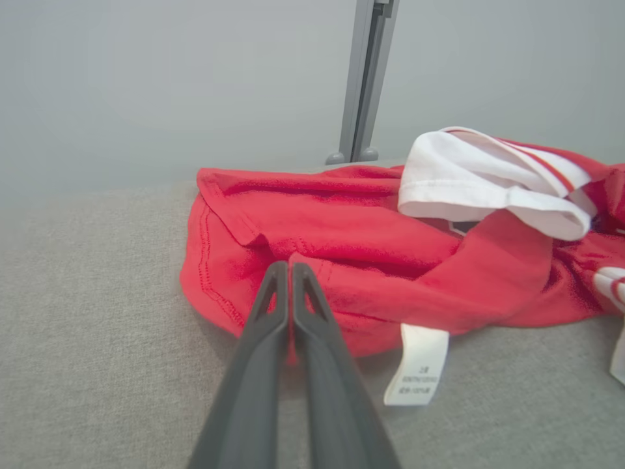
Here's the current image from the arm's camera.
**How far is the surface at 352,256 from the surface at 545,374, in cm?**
11.4 cm

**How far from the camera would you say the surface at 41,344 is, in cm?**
15.6 cm

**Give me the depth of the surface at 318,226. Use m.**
0.220 m

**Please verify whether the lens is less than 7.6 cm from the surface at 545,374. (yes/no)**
No

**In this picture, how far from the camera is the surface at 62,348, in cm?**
15.5 cm

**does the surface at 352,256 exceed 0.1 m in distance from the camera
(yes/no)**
Yes

